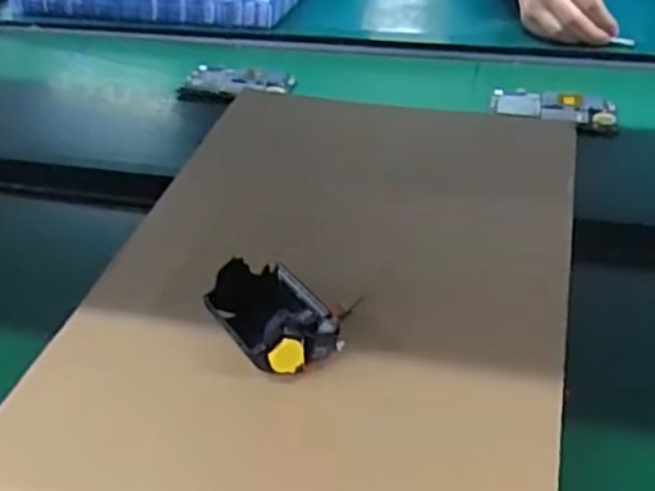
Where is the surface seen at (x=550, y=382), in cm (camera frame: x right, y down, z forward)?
(12.2, 7.5, 39.6)

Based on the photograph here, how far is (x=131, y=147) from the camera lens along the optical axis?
28.21 inches

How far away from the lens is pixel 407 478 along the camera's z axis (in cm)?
36.4

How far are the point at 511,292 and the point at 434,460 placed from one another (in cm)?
12.7

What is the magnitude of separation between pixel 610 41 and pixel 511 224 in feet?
1.466

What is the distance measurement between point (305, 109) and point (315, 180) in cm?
10.2

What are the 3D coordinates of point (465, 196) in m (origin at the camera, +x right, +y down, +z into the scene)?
(0.099, -0.036, 0.521)

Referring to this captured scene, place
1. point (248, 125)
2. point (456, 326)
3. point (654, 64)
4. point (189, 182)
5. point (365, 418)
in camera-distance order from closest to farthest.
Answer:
point (365, 418), point (456, 326), point (189, 182), point (248, 125), point (654, 64)

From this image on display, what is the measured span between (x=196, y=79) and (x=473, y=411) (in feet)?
1.784

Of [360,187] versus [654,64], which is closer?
[360,187]

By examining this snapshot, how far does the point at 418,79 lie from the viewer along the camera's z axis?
797mm

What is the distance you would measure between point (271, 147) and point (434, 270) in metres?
0.183

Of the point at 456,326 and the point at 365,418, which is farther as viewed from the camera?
the point at 456,326

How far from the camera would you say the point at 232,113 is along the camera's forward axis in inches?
24.38

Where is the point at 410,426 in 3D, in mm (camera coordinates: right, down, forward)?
(44, 97, 386)

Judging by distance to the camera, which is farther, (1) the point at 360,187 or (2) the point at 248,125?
(2) the point at 248,125

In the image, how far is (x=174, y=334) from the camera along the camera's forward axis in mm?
422

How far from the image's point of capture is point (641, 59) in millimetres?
814

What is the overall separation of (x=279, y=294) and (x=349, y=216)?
0.347ft

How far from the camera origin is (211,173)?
1.782 ft

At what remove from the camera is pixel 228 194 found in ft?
1.731

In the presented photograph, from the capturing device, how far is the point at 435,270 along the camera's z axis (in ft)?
1.535

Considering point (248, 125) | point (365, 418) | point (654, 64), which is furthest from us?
point (654, 64)
